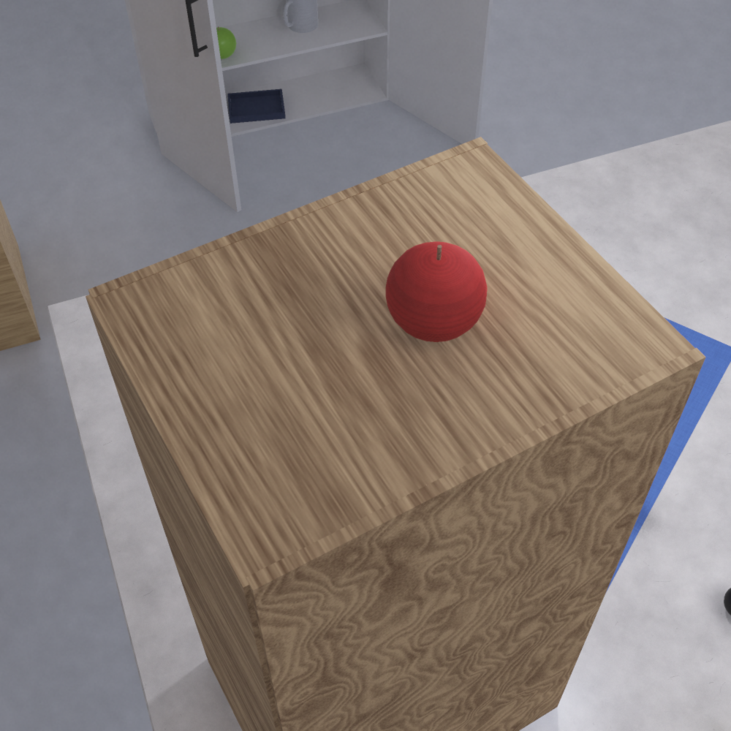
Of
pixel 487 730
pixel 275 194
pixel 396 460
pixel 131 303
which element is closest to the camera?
pixel 396 460

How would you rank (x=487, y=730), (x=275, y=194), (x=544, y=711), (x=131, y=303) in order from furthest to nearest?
(x=275, y=194) → (x=544, y=711) → (x=487, y=730) → (x=131, y=303)

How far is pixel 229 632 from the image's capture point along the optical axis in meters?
0.69

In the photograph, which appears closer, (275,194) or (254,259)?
(254,259)

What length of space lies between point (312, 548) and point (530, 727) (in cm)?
65.2

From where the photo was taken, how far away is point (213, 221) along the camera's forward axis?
2.60 meters

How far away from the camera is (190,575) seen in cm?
80.9

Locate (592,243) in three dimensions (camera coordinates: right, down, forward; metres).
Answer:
(0.351, -0.188, 1.521)

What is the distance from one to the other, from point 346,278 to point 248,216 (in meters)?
2.02

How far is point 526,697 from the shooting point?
0.97 meters

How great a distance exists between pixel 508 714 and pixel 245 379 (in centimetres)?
56.2

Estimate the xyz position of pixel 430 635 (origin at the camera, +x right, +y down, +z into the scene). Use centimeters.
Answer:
(4.6, 19.1, 69.4)

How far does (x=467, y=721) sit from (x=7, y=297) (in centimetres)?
164.3

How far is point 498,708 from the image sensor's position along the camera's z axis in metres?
0.94

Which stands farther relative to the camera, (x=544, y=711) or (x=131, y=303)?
(x=544, y=711)

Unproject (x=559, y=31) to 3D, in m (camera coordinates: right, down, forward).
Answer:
(0.617, -1.062, 3.129)

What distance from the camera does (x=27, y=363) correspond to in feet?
7.54

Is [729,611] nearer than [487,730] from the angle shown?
No

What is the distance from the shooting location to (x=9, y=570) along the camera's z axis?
1.97 metres

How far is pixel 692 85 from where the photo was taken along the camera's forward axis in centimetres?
295.3

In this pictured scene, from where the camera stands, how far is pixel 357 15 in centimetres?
278.4

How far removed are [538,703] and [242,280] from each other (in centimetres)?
61.0

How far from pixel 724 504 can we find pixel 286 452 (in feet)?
2.78
